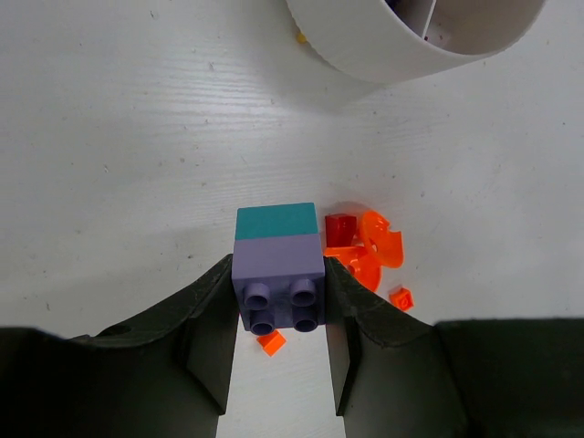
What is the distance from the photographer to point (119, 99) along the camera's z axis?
0.678 ft

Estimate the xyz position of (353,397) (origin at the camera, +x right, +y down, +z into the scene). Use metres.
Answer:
(0.011, 0.033, 0.067)

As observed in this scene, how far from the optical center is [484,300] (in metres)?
0.356

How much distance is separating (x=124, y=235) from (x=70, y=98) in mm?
83

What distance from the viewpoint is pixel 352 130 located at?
27.0 cm

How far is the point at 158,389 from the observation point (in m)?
0.061

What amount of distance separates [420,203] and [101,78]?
0.250 meters

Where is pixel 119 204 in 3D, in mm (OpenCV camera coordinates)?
(-106, -12, 214)

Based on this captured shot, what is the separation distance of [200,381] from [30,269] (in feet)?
0.570

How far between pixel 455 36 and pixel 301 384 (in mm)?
281

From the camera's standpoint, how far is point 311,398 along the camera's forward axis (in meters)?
0.290

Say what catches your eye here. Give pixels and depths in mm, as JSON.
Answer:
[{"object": "table", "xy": [119, 137], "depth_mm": 209}, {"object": "little red block", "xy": [339, 225], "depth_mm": 258}]

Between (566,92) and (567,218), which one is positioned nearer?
(566,92)

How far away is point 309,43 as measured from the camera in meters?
0.226

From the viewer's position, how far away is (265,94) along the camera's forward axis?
9.44 inches

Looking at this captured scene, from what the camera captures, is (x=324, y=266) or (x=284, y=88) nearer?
(x=324, y=266)

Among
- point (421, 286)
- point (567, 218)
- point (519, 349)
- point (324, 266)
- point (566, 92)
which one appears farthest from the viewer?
point (567, 218)

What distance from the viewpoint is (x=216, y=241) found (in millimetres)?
241
